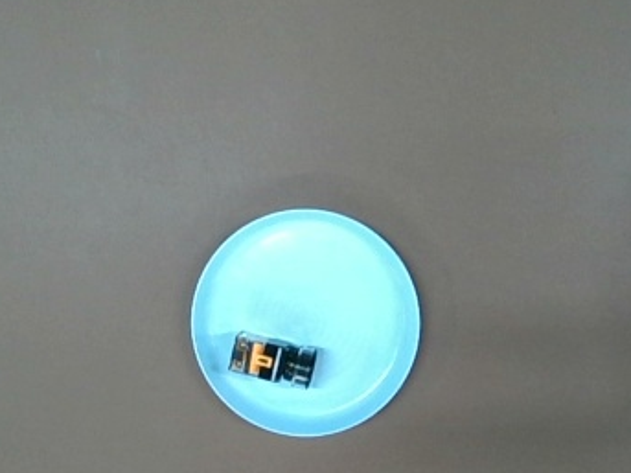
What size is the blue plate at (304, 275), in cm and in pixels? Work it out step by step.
True span ≈ 18.6 cm
Edges: (192, 323), (420, 323)
Span in the image = 420 − 192 = 228 px
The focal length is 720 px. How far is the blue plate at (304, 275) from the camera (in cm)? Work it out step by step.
Distance = focal length × true span / span in the image = 720 × 18.6 / 228 = 58.7 cm
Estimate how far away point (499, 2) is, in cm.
55.6
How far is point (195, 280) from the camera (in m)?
0.597
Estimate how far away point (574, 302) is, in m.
0.586
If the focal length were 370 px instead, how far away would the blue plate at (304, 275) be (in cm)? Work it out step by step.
Distance = focal length × true span / span in the image = 370 × 18.6 / 228 = 30.2 cm
